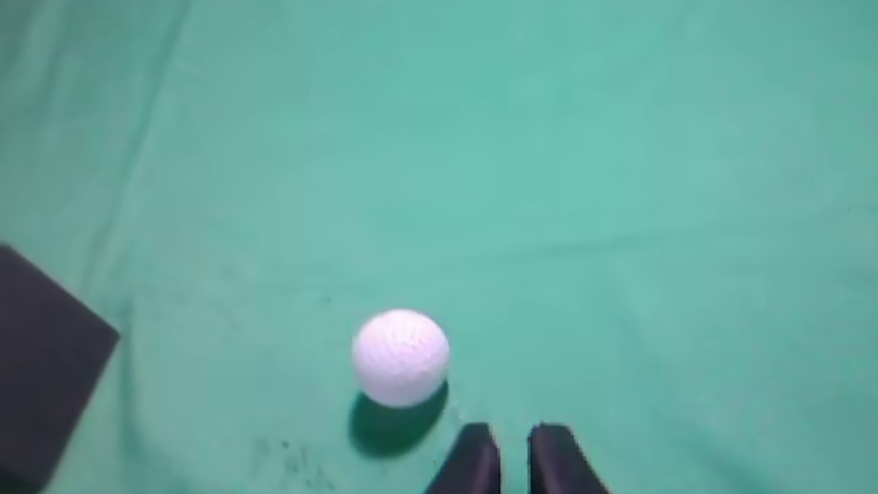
Q: How far forward, along the gripper's axis, is the ball @ (400, 356) from the tips of the jaws? (in m) Format: JSON
A: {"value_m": 0.158}
Q: What is the lateral distance, with direction, from the gripper tips to the cube @ (40, 362)? (in m) Format: JSON Positive means right.
A: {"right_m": -0.196}
Q: Along the tool's pointing axis, how far past the tip is the cube @ (40, 362)? (in m) Format: JSON
A: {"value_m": 0.194}
